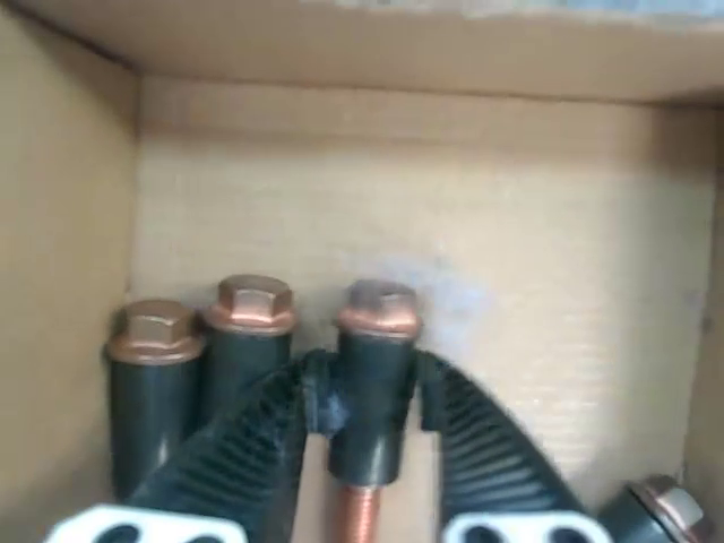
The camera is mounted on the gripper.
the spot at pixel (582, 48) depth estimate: 8.6 centimeters
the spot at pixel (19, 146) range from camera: 7.9 centimeters
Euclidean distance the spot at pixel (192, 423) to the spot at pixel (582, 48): 10.6 centimeters
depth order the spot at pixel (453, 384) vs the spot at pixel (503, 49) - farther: the spot at pixel (453, 384)
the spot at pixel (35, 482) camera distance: 8.7 centimeters
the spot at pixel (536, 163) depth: 12.4 centimeters
